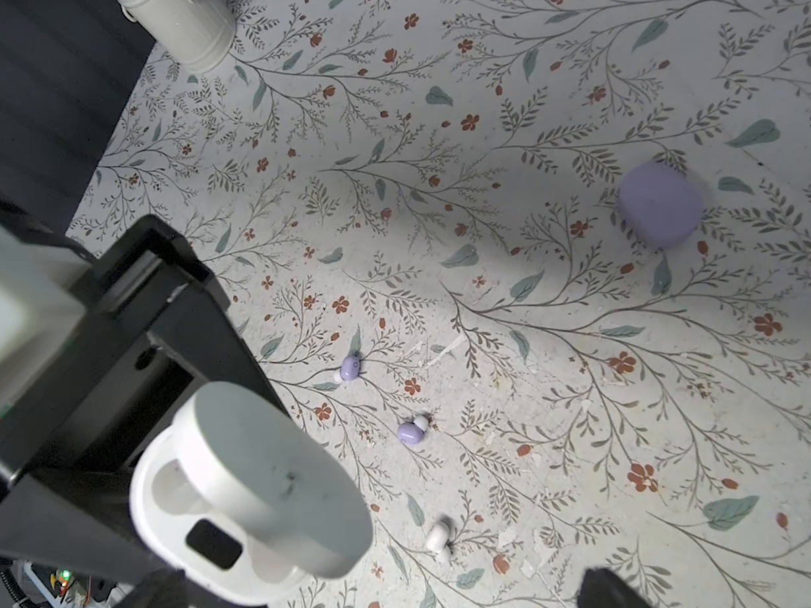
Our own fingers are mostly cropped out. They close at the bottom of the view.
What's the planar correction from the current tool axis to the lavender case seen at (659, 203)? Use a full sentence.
Lining the jaws up with the lavender case seen at (659, 203) requires a translation of 7.5 inches right and 1.2 inches up.
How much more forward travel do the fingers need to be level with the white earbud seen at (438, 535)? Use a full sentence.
For the fingertips to be even with the white earbud seen at (438, 535), the arm must advance 7.0 inches.
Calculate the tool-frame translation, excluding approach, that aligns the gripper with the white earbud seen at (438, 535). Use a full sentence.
Aligning the claw with the white earbud seen at (438, 535) in the end effector's frame takes 1.5 inches right and 7.2 inches down.
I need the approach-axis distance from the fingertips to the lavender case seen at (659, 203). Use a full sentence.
The axial distance from the jaws to the lavender case seen at (659, 203) is 10.2 inches.
